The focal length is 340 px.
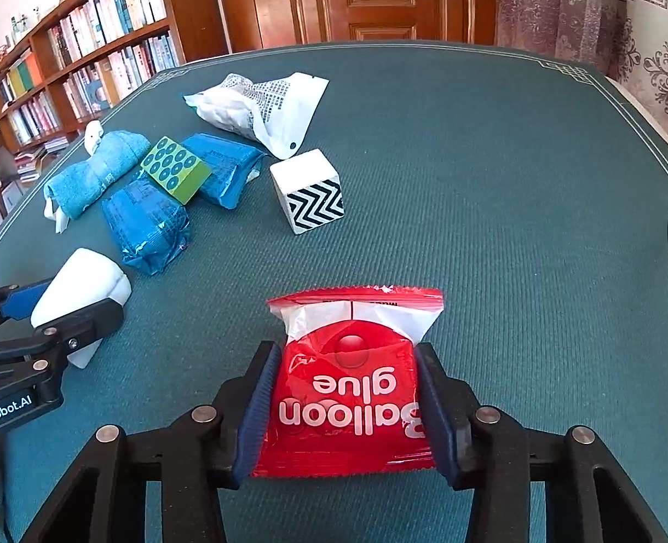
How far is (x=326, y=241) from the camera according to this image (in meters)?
0.177

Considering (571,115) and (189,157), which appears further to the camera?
(571,115)

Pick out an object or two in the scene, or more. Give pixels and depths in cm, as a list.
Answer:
- teal table [481, 154]: 21.0 cm
- red packet [349, 383]: 10.0 cm

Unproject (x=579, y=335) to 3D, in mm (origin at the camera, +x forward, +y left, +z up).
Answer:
(121, -110, -30)

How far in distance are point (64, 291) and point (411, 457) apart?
185 mm

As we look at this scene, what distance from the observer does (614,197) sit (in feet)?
0.556

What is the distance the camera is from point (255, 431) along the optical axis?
0.080m

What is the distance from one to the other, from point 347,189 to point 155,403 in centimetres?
16.0

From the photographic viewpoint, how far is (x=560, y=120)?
0.770ft

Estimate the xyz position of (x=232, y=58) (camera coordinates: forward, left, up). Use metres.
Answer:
(0.455, 0.170, 0.348)

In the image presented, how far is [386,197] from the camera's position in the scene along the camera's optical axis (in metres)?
0.193

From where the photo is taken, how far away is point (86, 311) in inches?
5.18

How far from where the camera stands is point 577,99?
0.856 ft

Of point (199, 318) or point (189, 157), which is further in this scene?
point (189, 157)

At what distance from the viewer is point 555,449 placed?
62 mm

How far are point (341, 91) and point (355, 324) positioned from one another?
272mm

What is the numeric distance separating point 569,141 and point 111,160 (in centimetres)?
39.3
